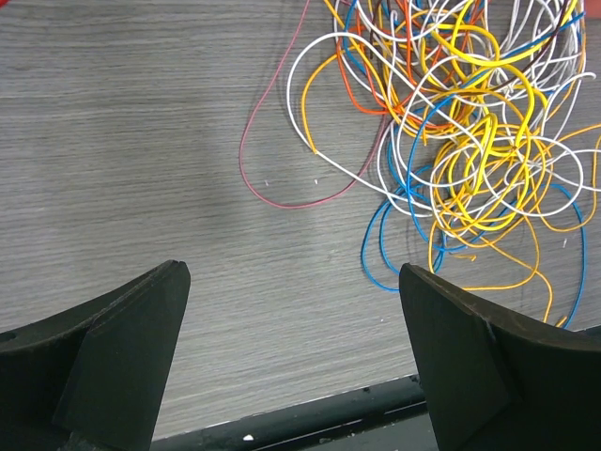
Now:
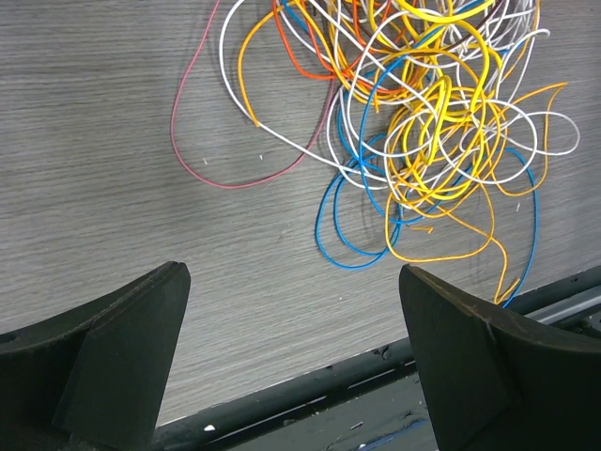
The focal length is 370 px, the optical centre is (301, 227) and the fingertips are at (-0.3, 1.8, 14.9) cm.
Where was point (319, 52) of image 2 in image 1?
[374, 90]
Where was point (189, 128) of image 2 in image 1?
[255, 153]
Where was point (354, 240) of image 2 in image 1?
[397, 264]
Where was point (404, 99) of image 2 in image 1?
[450, 134]
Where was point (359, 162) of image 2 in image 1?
[406, 190]
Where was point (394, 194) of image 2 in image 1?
[439, 221]
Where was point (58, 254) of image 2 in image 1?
[135, 257]
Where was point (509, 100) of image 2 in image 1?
[555, 137]
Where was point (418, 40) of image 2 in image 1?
[466, 81]
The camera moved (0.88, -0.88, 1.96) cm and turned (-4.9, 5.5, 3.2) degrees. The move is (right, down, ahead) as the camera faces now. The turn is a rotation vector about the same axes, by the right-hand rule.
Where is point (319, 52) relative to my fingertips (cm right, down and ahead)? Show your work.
Same point in image 1: (374, 90)
Lens distortion: small
With the camera's turn undone = (374, 90) rotated by (4.9, -5.5, -3.2) degrees = (331, 52)
Disparity in x = 331 - 319 = 12 px
Pixels from centre = 331 - 301 = 30 px
Depth = (focal length * move right - pixels from centre * move ahead) / disparity = (370 * 0.88 - 30 * 1.96) / 12 = (325.6 - 58.8) / 12 = 266.8 / 12 = 22.2 cm
Right of the camera = (x - centre x) * depth / focal length = (319 - 301) * 22.2 / 370 = 1.1 cm
Down from the camera = (y - centre y) * depth / focal length = (52 - 227) * 22.2 / 370 = -10.5 cm
From the fingertips = (right, down, depth) - fingertips = (1.1, -10.5, 22.2) - (-0.3, 1.8, 14.9) = (1.4, -12.3, 7.3) cm
If I closed now, would that point be between the fingertips? no
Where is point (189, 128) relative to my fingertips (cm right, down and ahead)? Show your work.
Same point in image 1: (255, 153)
Lens distortion: small
With the camera's turn undone = (255, 153) rotated by (4.9, -5.5, -3.2) degrees = (212, 122)
Disparity in x = 212 - 189 = 23 px
Pixels from centre = 212 - 301 = -89 px
Depth = (focal length * move right - pixels from centre * move ahead) / disparity = (370 * 0.88 - (-89) * 1.96) / 23 = (325.6 - (-174.44)) / 23 = 500.04 / 23 = 21.7 cm
Right of the camera = (x - centre x) * depth / focal length = (189 - 301) * 21.7 / 370 = -6.6 cm
Down from the camera = (y - centre y) * depth / focal length = (128 - 227) * 21.7 / 370 = -5.8 cm
From the fingertips = (right, down, depth) - fingertips = (-6.6, -5.8, 21.7) - (-0.3, 1.8, 14.9) = (-6.3, -7.6, 6.8) cm
If I closed now, would that point be between the fingertips? no
